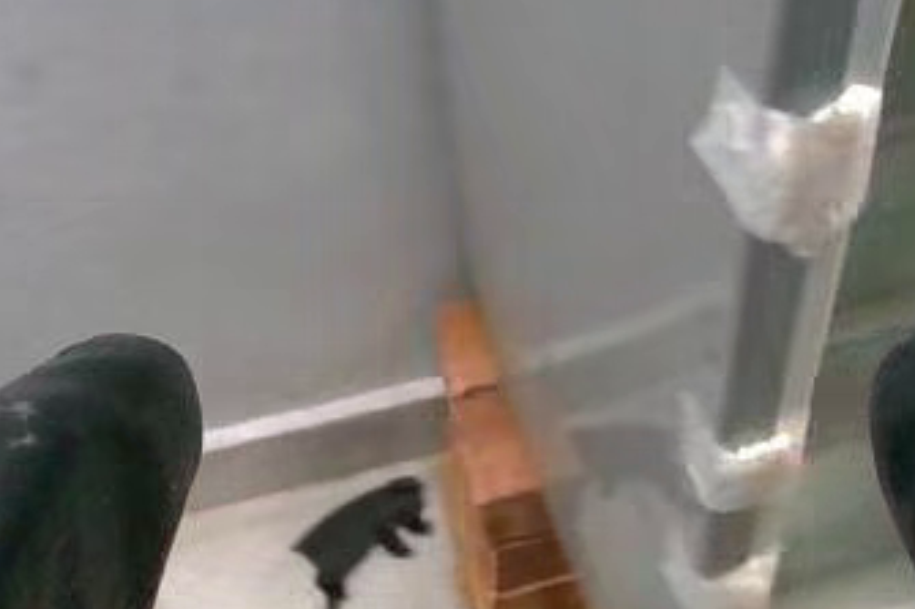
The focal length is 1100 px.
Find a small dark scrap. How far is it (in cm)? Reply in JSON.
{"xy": [370, 522], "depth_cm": 95.7}
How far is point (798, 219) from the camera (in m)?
0.28
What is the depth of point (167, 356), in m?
0.10
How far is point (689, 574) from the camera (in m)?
0.42
